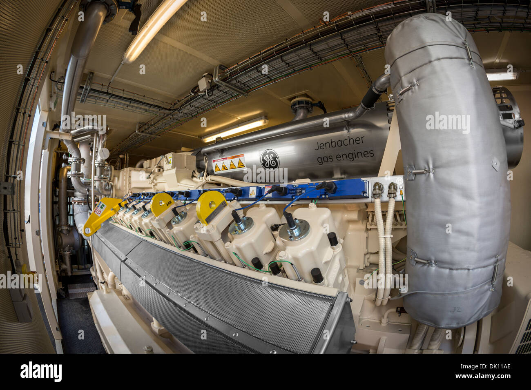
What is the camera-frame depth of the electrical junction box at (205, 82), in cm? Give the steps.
Opposite edges: (205, 73), (205, 91)
Physical size across the view ~ 24.2 cm
Apparent size = 91 - 73 = 18 px
Focal length ~ 210 px
Distance from the camera = focal length * physical size / apparent size = 210 * 24.2 / 18 = 282.3 cm
